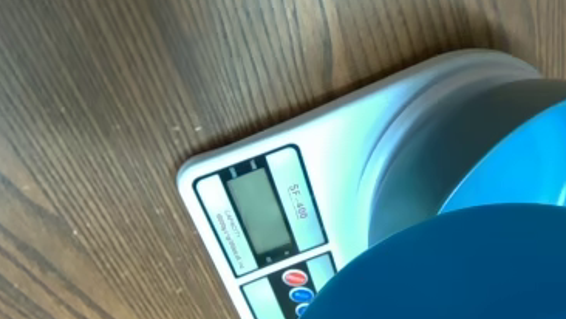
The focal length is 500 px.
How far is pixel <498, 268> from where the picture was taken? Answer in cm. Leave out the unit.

7.0

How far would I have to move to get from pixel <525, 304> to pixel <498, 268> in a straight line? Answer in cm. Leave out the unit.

0.9

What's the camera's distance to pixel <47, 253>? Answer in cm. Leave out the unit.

24.8

